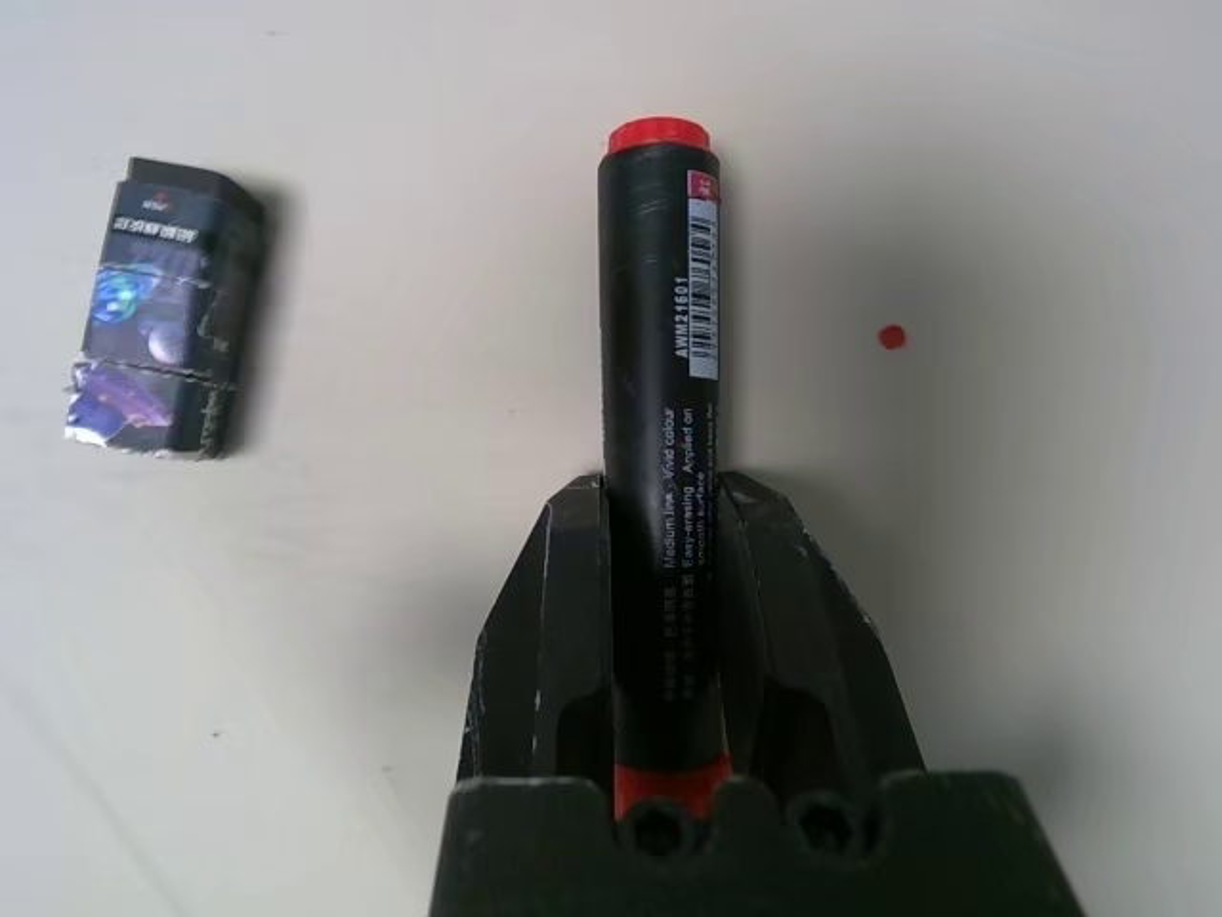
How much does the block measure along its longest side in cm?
About 4.2 centimetres.

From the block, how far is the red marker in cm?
They're about 7.1 centimetres apart.

